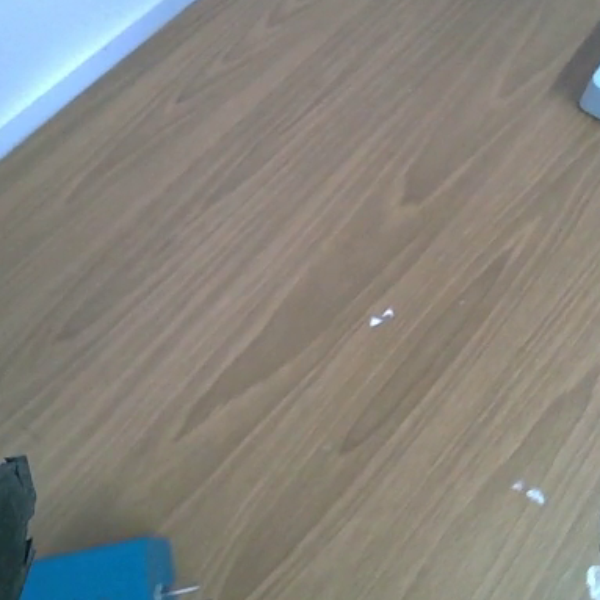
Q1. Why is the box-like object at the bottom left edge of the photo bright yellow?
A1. It isn't yellow; the box-like object at the bottom left is blue.

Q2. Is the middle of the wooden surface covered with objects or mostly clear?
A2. Mostly clear

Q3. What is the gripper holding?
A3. Nothing that can be seen

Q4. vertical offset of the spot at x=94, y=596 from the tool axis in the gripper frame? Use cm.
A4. down by 14.8 centimetres

